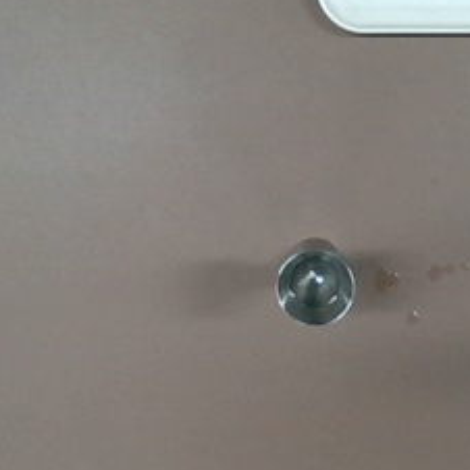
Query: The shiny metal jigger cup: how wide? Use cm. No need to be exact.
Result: 6 cm
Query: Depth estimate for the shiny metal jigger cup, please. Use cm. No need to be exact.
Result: 54 cm
